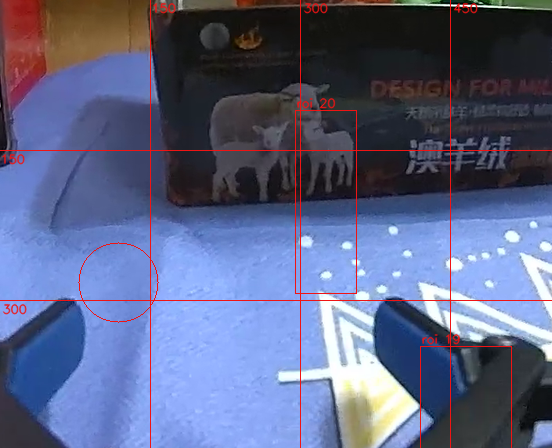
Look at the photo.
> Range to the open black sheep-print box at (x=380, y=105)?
23.0 centimeters.
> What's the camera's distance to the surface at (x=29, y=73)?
I'd estimate 37.1 centimeters.
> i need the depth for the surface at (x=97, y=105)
About 32.7 centimeters.
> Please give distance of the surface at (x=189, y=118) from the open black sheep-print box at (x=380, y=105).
That's roughly 7.7 centimeters.
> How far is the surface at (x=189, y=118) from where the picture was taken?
The camera is 22.6 centimeters from the surface at (x=189, y=118).
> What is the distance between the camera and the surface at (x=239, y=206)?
It's about 24.6 centimeters away.
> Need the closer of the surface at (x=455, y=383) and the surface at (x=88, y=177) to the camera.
The surface at (x=455, y=383), I think.
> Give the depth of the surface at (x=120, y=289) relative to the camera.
The depth is 19.7 centimeters.
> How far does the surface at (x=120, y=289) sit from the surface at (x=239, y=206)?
They're about 6.9 centimeters apart.
